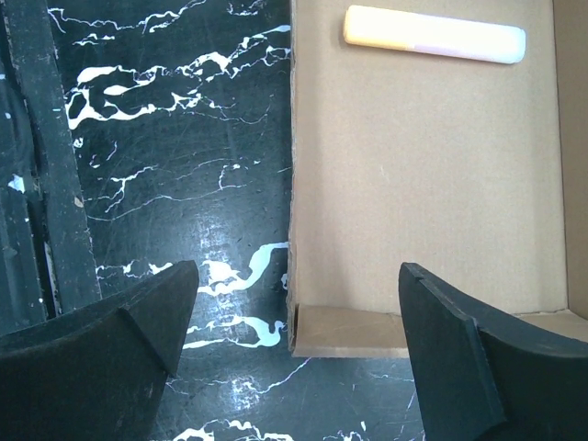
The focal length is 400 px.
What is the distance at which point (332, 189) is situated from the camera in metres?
0.260

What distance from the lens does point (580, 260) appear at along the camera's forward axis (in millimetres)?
238

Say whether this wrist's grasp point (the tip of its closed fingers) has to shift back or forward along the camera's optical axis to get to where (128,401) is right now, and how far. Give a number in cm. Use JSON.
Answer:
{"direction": "back", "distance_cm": 5.3}

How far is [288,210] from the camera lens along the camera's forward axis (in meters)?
0.262

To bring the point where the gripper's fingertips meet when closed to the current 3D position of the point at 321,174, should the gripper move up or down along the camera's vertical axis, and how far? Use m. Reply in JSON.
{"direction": "up", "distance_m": 0.049}

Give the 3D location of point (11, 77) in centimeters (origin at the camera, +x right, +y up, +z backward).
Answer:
(-19.1, 9.7, -27.9)

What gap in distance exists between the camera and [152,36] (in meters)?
0.274

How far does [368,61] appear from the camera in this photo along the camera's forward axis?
0.868 ft

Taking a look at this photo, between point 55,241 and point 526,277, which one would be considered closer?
point 526,277

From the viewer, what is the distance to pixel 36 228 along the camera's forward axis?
27.2cm

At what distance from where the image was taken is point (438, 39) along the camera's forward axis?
0.249 metres

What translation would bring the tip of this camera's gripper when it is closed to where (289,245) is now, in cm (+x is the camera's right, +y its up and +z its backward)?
(-0.3, 0.3, -10.8)

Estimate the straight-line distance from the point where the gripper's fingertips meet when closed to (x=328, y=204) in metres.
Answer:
0.116

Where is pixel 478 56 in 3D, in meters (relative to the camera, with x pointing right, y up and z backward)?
(0.121, 0.107, -0.254)

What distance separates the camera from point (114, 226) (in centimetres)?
26.6

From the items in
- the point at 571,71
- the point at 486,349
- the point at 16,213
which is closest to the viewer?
the point at 486,349

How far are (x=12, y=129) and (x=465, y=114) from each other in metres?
0.304

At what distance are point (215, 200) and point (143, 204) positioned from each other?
47 mm

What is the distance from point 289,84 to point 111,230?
15.2 centimetres

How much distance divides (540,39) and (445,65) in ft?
0.228

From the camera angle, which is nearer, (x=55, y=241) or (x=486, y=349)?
(x=486, y=349)

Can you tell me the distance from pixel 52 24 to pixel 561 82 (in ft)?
1.132

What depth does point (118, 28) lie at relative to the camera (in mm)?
276

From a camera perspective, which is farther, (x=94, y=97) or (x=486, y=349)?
(x=94, y=97)

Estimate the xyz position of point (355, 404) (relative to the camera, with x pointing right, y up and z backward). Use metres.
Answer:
(0.039, -0.118, -0.251)

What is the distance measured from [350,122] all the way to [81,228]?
7.51 inches

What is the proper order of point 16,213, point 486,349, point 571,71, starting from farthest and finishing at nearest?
point 16,213 → point 571,71 → point 486,349
